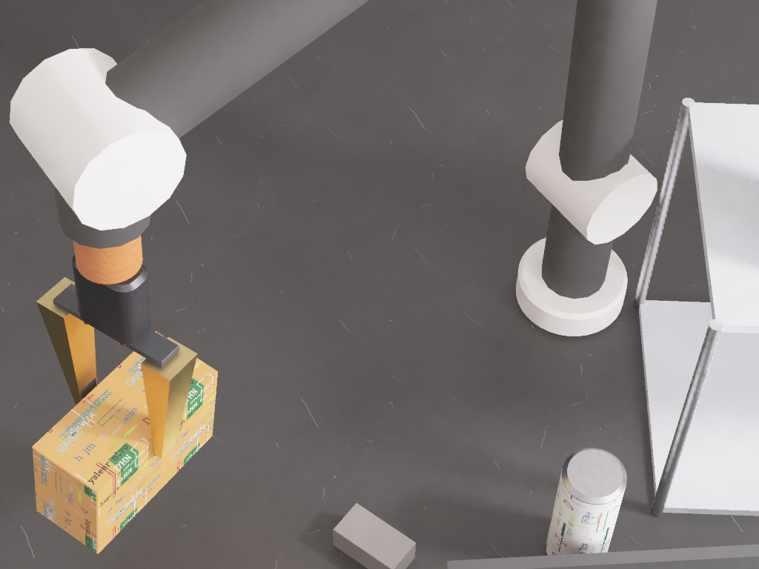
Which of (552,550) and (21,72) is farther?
(21,72)

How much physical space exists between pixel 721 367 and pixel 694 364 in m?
0.026

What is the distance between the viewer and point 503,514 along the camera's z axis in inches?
54.31

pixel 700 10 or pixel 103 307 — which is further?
pixel 700 10

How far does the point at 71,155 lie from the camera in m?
0.955

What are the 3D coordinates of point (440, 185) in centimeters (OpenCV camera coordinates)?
(6.4, -10.4, 161.7)

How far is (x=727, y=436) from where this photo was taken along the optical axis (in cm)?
142.3

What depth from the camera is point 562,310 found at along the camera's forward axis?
1.476m

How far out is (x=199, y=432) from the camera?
127.0 centimetres

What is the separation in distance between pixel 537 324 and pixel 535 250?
7.5 centimetres

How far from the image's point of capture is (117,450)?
1.175 meters

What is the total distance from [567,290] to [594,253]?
6.1 centimetres

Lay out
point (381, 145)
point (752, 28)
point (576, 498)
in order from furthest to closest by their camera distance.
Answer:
point (752, 28) → point (381, 145) → point (576, 498)

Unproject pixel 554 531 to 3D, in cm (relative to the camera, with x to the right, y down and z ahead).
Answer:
(14.8, 21.0, 131.2)

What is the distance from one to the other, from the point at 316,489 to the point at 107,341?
26.1 cm

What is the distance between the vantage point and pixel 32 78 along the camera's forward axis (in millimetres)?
985

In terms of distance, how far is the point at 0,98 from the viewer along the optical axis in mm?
1684

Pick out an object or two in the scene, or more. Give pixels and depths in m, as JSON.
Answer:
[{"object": "can", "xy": [586, 503], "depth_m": 1.241}]
